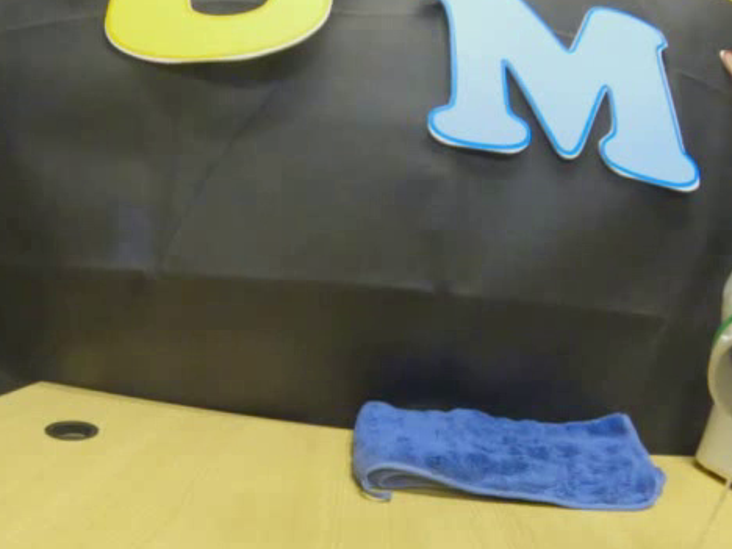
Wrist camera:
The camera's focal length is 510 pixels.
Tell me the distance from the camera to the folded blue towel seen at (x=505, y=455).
46.5 cm.
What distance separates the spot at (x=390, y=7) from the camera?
59.2 cm.
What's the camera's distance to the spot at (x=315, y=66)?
57.9 cm.
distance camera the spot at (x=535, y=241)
57.7 cm.
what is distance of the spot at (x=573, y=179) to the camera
57.5 cm.
